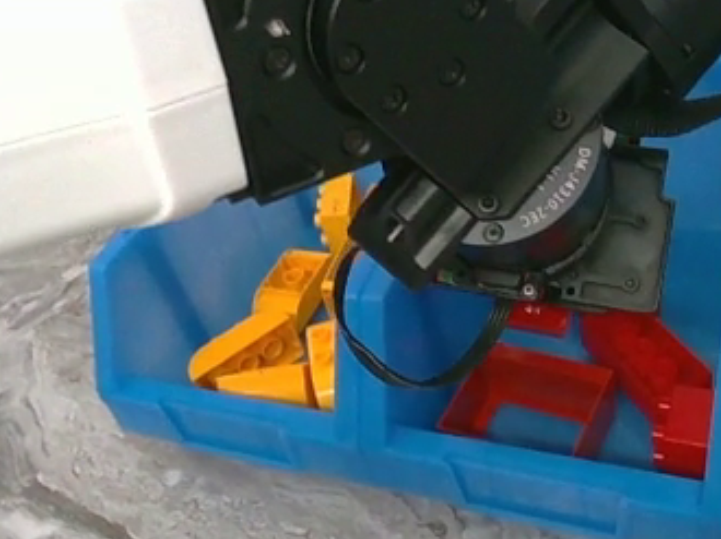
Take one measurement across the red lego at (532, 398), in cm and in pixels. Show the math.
Real size ≈ 7.2 cm
Opposite edges: (462, 386), (614, 414)
Size in pixels = √((614 − 462)² + (414 − 386)²) = 155 px
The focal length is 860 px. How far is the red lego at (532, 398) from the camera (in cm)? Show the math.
Depth = focal length × real size ÷ size in pixels = 860 × 7.2 ÷ 155 = 39.9 cm
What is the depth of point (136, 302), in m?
0.440
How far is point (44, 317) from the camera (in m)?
0.592
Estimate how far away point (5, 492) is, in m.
0.476
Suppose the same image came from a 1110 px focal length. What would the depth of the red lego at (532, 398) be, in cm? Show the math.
Depth = focal length × real size ÷ size in pixels = 1110 × 7.2 ÷ 155 = 51.6 cm
